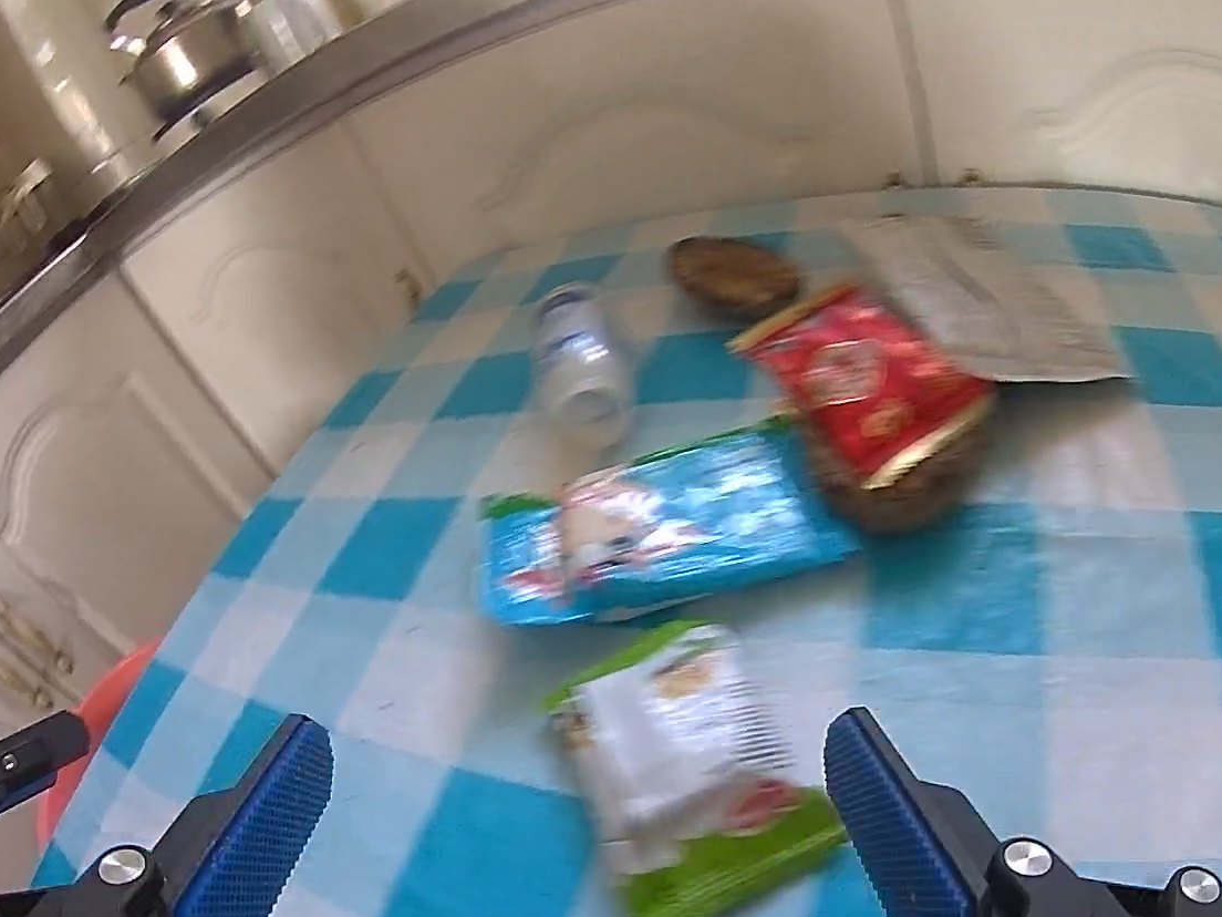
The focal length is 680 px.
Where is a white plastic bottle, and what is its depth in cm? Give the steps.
Location: (582, 366)
Edge pixels: (536, 368), (631, 368)
Span in the image = 631 - 536 = 95 px
Physical span ~ 3.8 cm
Depth = focal length * physical span / span in the image = 680 * 3.8 / 95 = 27.2 cm
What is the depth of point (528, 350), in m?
0.365
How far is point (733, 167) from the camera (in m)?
0.400
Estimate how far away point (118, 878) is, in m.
0.061
